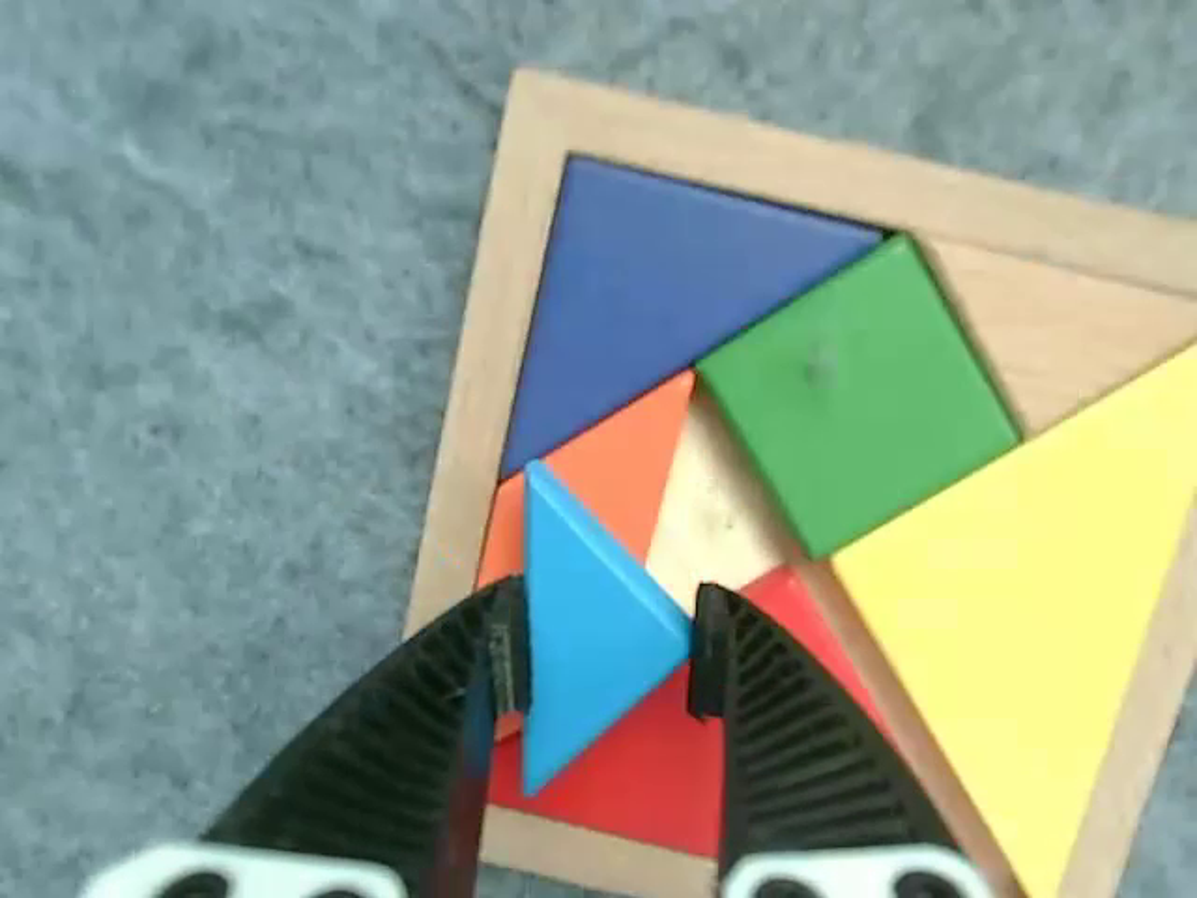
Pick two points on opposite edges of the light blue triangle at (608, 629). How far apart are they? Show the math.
Physical span ≈ 2.2 cm
Endpoints: (531, 629), (688, 630)
Apparent span = sqrt((688 - 531)^2 + (630 - 629)^2) = 157 px
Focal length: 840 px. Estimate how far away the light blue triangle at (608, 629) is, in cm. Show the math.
Depth = focal length * physical span / apparent span = 840 * 2.2 / 157 = 11.8 cm
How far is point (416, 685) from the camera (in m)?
0.10
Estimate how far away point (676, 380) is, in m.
0.12
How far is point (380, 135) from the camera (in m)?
0.13
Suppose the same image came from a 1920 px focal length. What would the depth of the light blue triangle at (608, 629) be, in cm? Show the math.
Depth = focal length * physical span / apparent span = 1920 * 2.2 / 157 = 26.9 cm
